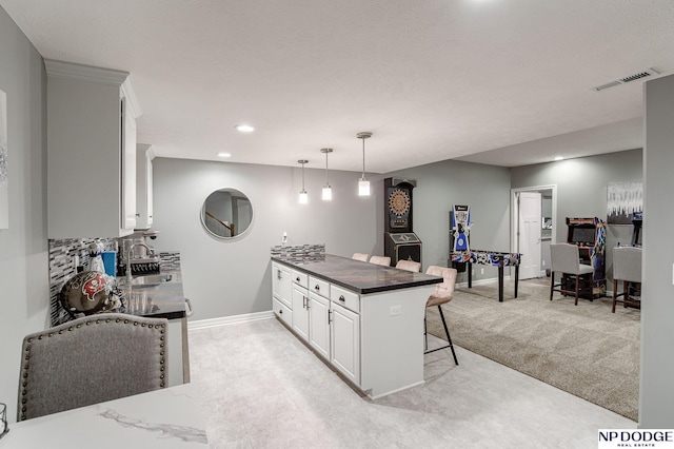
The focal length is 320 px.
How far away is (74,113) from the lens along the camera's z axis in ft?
5.63

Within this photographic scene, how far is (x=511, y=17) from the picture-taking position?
4.29ft

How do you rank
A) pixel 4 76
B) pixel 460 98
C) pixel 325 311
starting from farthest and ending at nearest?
pixel 325 311, pixel 460 98, pixel 4 76

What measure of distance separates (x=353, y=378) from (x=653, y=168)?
2442 millimetres

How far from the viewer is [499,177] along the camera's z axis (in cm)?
702

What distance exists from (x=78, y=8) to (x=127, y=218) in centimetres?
111

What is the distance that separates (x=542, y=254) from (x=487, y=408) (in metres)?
6.48

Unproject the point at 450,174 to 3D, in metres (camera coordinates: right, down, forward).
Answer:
(2.23, -0.99, 6.39)

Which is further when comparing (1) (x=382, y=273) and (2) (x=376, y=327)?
(1) (x=382, y=273)

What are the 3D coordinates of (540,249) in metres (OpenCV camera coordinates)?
(4.79, 0.58, 7.61)

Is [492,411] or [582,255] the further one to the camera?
[582,255]

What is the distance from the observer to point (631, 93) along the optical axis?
2.11m

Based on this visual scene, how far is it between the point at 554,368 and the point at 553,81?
8.27ft

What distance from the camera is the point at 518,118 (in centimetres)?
265

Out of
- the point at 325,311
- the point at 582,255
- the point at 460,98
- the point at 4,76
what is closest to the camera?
the point at 4,76

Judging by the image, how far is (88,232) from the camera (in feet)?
5.69

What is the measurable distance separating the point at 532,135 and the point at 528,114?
0.77 metres

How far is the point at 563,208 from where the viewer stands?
20.2 feet

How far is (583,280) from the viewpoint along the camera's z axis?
5461mm

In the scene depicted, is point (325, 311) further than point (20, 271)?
Yes

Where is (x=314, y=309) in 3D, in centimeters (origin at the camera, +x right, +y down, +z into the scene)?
(-23, 86, 328)

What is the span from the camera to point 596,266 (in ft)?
17.9

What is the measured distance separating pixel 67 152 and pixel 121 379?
4.01 feet
